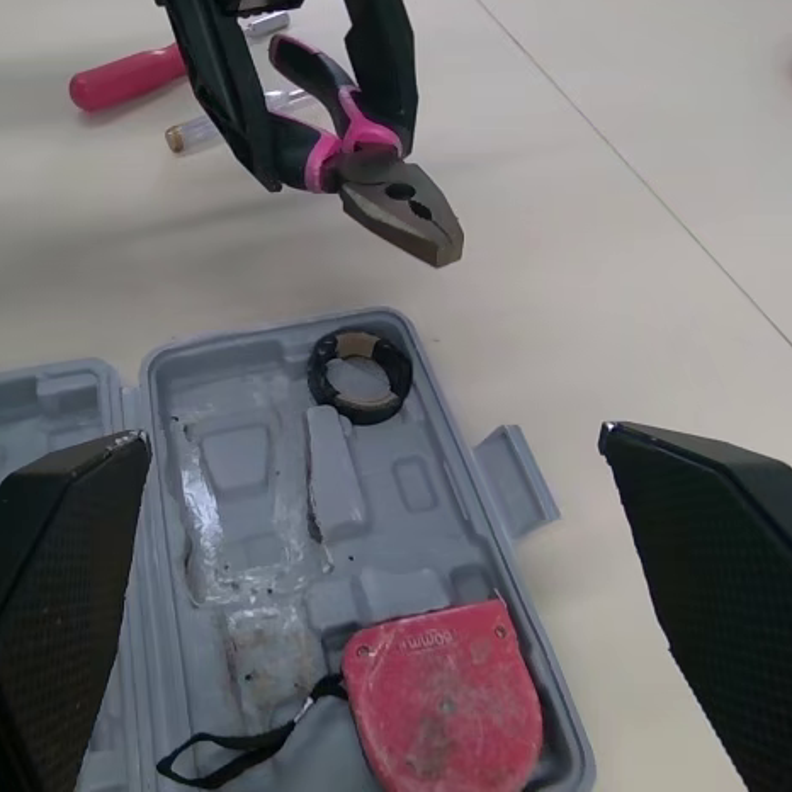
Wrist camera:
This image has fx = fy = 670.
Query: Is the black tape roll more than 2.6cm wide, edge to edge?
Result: Yes
